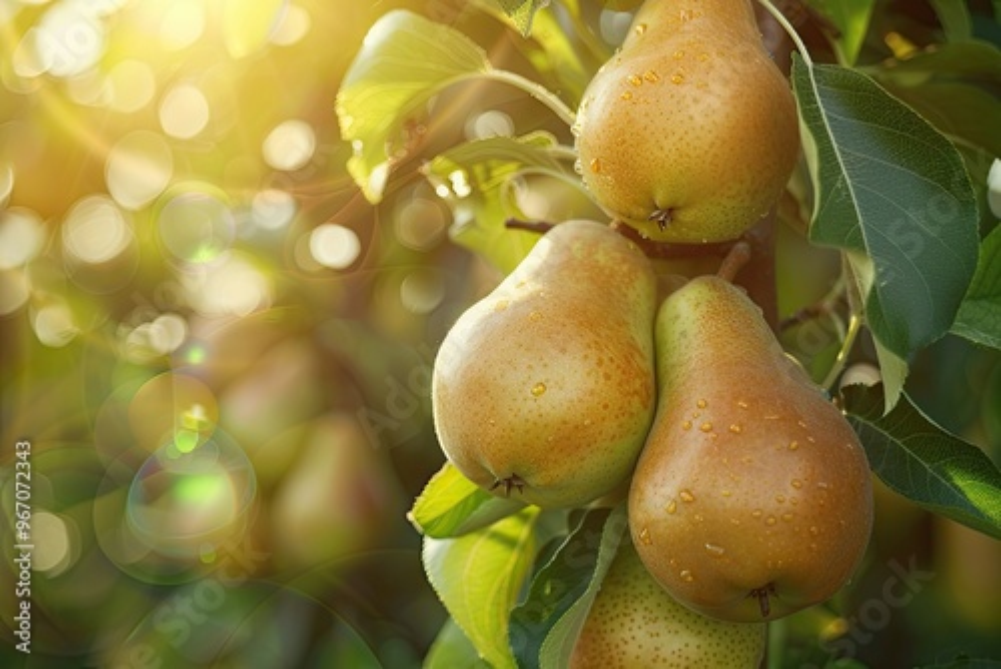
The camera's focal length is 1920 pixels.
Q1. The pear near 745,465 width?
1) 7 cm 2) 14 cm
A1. 1

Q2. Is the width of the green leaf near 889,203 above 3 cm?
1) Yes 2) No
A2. 1

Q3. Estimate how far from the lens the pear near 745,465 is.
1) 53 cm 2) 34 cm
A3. 1

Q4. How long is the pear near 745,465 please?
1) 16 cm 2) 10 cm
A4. 2

